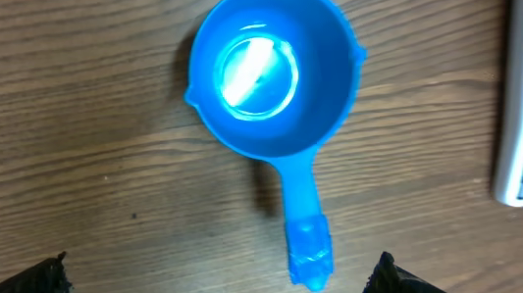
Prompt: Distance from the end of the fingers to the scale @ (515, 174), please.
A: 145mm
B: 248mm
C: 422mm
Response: B: 248mm

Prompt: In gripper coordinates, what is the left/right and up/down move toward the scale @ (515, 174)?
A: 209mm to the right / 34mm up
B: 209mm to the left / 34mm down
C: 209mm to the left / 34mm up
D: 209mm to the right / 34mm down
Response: D: 209mm to the right / 34mm down

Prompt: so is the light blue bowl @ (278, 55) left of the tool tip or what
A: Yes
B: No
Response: B: No

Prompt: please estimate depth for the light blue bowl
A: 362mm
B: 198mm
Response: B: 198mm

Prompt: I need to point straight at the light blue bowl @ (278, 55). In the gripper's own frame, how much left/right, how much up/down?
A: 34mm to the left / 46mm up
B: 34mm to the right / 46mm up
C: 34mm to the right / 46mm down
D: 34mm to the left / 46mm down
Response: B: 34mm to the right / 46mm up

